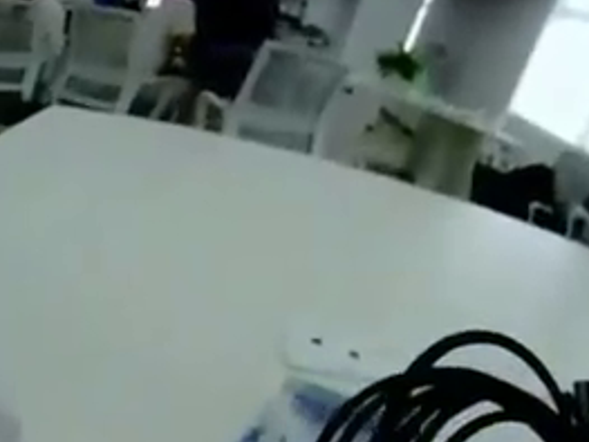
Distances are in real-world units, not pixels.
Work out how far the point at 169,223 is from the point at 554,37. 4403 mm
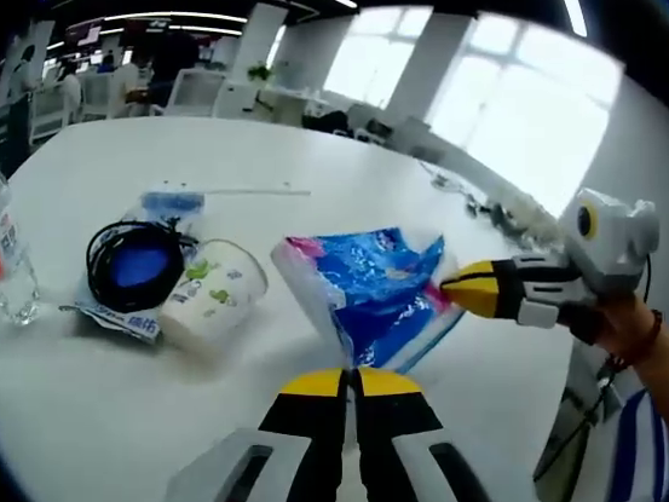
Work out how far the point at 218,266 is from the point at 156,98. 2411 mm
